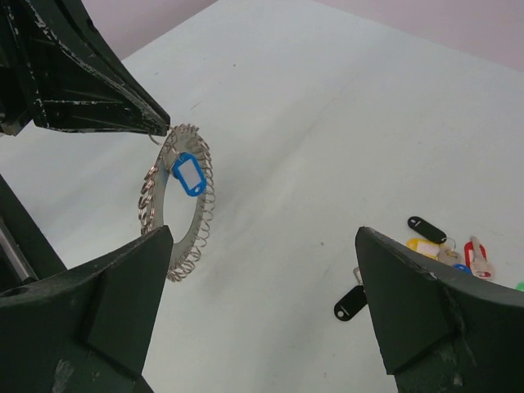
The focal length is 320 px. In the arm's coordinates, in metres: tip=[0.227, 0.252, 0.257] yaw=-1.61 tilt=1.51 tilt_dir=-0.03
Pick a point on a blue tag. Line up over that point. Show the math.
Blue tag: at (188, 171)
Going straight down, the gripper lands at: (294, 343)
Gap right in the picture ≈ -0.075 m
Gap up in the picture ≈ 0.105 m
Picture right, in the arm's axes = (cos(yaw), sin(yaw)) = (cos(-1.61), sin(-1.61)) = (-0.039, -0.999)
Picture up, in the arm's axes = (-sin(yaw), cos(yaw)) = (0.999, -0.039)
Move = gap right × picture right + gap up × picture up = -0.075 × (-0.039, -0.999) + 0.105 × (0.999, -0.039) = (0.108, 0.071) m
Target = tip + move = (0.227, 0.252) + (0.108, 0.071) = (0.335, 0.323) m
Length of the move = √(0.108² + 0.071²) = 0.129 m
Lined up to begin with (within 0.02 m)? 0.129 ≥ 0.02, so no
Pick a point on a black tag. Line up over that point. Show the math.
Black tag: at (417, 224)
Going straight down, the gripper lands at: (294, 343)
Gap right in the picture ≈ 0.159 m
Gap up in the picture ≈ 0.129 m
Picture right, in the arm's axes = (cos(yaw), sin(yaw)) = (cos(-1.61), sin(-1.61)) = (-0.039, -0.999)
Picture up, in the arm's axes = (-sin(yaw), cos(yaw)) = (0.999, -0.039)
Move = gap right × picture right + gap up × picture up = 0.159 × (-0.039, -0.999) + 0.129 × (0.999, -0.039) = (0.123, -0.164) m
Target = tip + move = (0.227, 0.252) + (0.123, -0.164) = (0.350, 0.088) m
Length of the move = √(0.123² + (-0.164)²) = 0.205 m
Lined up to begin with (within 0.02 m)? 0.205 ≥ 0.02, so no
